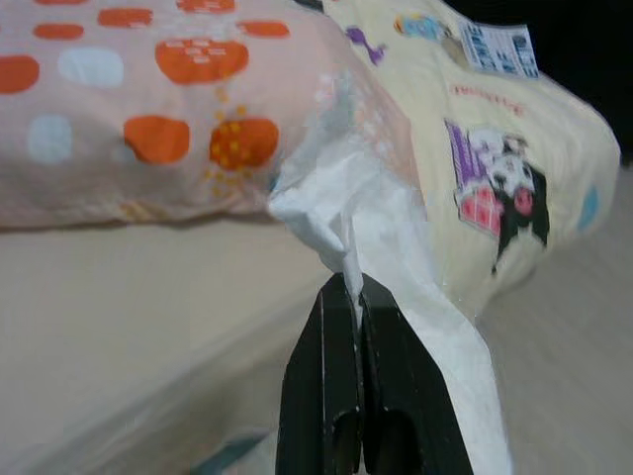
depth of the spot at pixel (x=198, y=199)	41 cm.
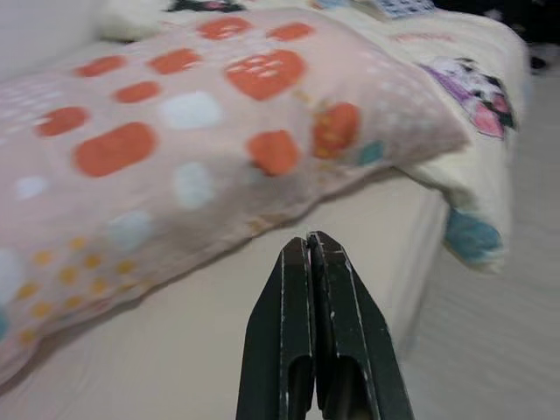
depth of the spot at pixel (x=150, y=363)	33 cm.
